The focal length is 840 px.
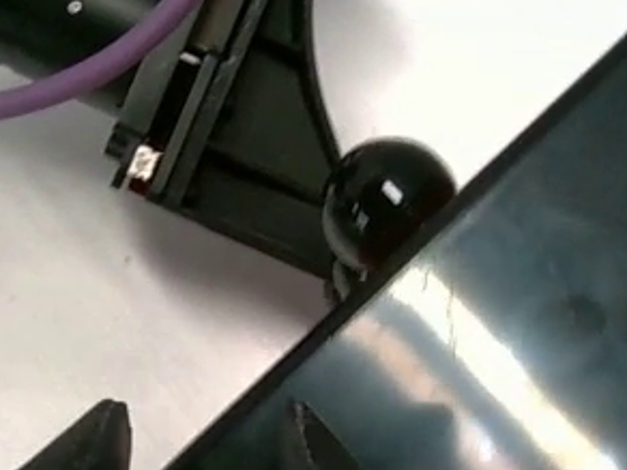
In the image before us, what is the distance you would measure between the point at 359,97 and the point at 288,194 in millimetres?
103

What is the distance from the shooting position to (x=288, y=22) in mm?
264

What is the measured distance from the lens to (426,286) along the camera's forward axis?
15.6 centimetres

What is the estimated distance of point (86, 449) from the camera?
0.113 meters

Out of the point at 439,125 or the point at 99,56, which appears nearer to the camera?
the point at 99,56

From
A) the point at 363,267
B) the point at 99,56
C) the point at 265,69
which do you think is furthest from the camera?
the point at 265,69

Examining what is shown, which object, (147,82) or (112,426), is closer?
(112,426)

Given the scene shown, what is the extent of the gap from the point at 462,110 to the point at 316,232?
0.112 metres

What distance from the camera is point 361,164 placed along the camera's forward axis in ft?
0.619

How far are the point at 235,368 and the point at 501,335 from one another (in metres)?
0.199

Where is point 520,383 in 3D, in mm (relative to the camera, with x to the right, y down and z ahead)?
(36, 26, 150)

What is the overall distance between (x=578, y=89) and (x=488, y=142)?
0.630ft

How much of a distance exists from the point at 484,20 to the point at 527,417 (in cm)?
25.4

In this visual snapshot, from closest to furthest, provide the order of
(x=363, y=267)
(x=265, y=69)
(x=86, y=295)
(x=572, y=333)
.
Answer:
(x=572, y=333)
(x=363, y=267)
(x=265, y=69)
(x=86, y=295)

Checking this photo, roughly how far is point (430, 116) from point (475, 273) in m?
0.213

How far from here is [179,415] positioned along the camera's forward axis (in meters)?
0.334

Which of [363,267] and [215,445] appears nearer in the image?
[215,445]

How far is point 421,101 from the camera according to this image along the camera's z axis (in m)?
0.362

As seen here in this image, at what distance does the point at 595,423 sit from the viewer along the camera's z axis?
5.79 inches

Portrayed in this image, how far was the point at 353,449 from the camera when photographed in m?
0.149

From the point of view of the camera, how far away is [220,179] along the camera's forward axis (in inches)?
10.52

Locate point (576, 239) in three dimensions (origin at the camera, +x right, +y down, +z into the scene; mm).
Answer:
(47, 1, 156)

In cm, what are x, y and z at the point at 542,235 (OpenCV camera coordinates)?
(4.1, 0.0, 15.7)
